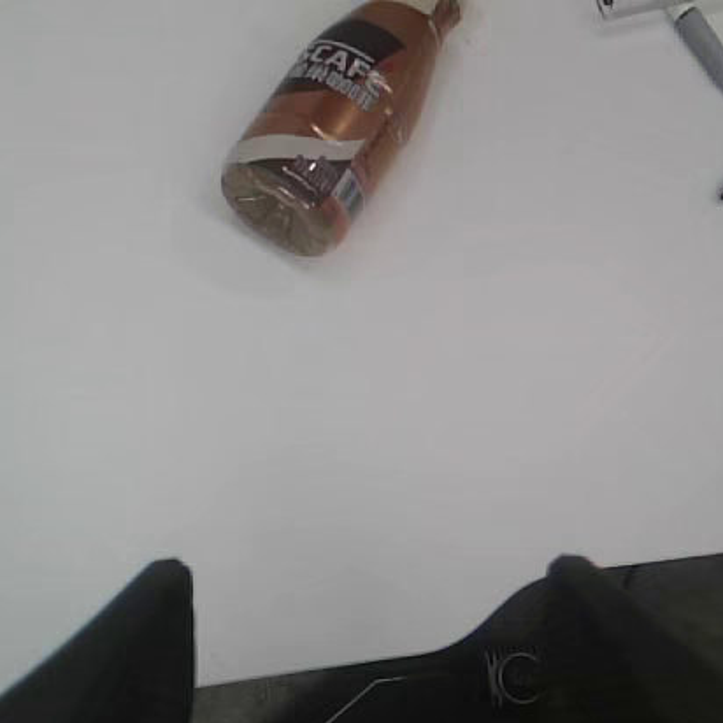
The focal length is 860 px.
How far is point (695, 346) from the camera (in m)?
0.408
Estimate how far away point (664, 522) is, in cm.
38.7
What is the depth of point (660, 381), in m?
0.402
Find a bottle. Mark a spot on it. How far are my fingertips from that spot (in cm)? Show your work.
Where the fingertips would meet: pixel (367, 620), depth ~ 12.0 cm
Bottle: pixel (313, 157), depth ~ 33.8 cm
Ahead = object depth - fingertip depth = 33.8 - 12.0 = 21.8 cm
Right of the fingertips ~ -1.7 cm
Down from the fingertips ~ -12.4 cm
Straight-line distance = sqrt(ahead**2 + right**2 + down**2) = sqrt(21.8**2 + (-1.7)**2 + (-12.4)**2) = 25.1 cm
